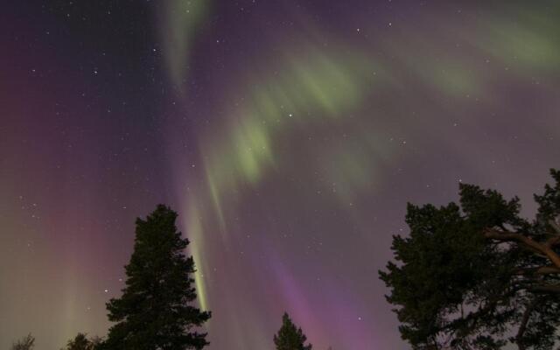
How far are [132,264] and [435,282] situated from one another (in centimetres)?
1670

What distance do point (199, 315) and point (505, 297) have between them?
1701cm

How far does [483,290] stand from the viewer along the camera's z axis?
19984 mm

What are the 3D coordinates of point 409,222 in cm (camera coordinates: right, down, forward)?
(777, 287, 2248)

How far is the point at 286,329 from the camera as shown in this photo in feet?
98.9

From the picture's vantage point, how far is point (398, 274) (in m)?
21.4

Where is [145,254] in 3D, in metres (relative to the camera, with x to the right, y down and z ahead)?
(-7.76, 4.57, 21.56)

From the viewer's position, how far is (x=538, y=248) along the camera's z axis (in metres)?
21.9

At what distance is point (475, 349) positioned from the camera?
20.0m

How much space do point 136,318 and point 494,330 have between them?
19.8 meters

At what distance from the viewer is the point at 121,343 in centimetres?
1939

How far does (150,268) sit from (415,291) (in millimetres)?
14799

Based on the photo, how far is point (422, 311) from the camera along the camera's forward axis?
19234mm

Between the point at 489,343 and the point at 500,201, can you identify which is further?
the point at 500,201

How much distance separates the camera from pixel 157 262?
70.4 feet

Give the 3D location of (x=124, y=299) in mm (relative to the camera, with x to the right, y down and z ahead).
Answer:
(-8451, 6784, 20312)

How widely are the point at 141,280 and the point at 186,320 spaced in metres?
3.38

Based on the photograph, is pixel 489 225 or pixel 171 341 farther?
pixel 489 225

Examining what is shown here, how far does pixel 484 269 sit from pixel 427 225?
363 cm

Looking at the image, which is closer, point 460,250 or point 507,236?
point 460,250

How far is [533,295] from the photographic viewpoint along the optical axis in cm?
2155
